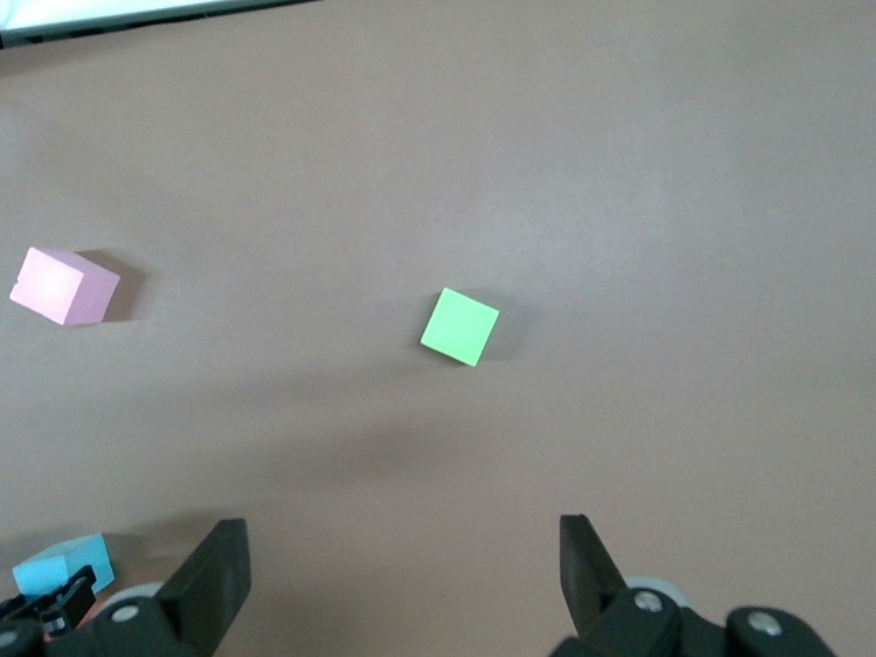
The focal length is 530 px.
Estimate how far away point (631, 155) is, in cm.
56.3
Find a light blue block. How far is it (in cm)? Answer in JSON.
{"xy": [56, 564], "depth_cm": 54.7}
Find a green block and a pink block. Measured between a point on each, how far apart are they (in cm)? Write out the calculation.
Green block: at (460, 325), depth ~ 52.7 cm
Pink block: at (62, 286), depth ~ 53.4 cm
Difference across the image ~ 40.6 cm
Depth difference = 53.4 - 52.7 = 0.7 cm
Distance = sqrt(difference across the image**2 + depth difference**2) = sqrt(40.6**2 + 0.7**2) = 40.6 cm
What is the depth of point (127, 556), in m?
0.62
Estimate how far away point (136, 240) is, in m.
0.59
